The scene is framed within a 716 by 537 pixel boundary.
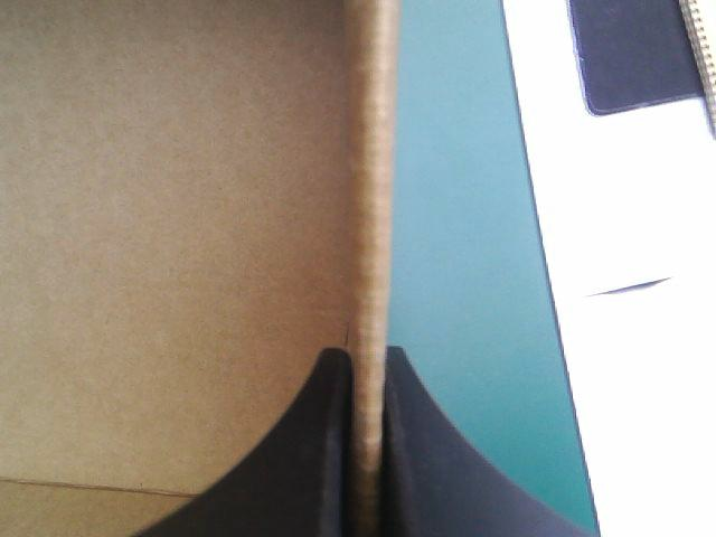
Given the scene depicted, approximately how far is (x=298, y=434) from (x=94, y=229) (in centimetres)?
13.0

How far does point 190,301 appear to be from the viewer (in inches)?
7.19

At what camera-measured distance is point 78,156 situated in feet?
0.589

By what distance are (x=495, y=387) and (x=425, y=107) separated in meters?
0.136

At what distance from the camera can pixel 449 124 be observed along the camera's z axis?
260 mm

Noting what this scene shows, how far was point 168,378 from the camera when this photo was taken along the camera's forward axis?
0.616 ft

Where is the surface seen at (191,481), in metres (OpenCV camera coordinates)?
(-0.057, 0.082, 0.192)

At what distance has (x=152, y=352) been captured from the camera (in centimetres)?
18.7

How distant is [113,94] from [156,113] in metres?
0.015

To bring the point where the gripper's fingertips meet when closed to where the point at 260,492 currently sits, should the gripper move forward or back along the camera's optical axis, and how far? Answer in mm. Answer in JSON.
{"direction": "back", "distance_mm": 54}

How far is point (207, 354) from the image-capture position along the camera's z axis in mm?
185

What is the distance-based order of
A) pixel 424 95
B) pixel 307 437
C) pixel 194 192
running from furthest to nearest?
pixel 424 95 > pixel 194 192 > pixel 307 437

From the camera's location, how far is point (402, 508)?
2.60 inches

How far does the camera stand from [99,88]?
0.176m

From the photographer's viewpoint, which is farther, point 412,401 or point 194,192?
point 194,192

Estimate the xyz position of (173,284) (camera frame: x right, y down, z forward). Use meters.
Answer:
(-0.060, 0.014, 0.183)

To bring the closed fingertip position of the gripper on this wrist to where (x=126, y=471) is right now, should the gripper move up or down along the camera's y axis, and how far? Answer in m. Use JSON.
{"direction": "down", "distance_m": 0.048}

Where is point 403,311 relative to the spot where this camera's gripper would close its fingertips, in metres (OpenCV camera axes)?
(0.020, 0.000, 0.135)

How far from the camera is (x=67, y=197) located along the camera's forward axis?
182 millimetres

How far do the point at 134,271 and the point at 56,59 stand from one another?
0.232 ft

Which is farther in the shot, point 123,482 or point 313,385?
point 123,482

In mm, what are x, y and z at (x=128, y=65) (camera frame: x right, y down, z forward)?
(-71, -55, 174)

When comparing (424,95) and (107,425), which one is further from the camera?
(424,95)

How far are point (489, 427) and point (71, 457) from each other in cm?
17.6

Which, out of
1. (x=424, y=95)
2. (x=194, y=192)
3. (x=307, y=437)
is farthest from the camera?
(x=424, y=95)

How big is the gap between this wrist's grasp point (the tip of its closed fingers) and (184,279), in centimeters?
8.6

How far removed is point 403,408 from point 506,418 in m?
0.191
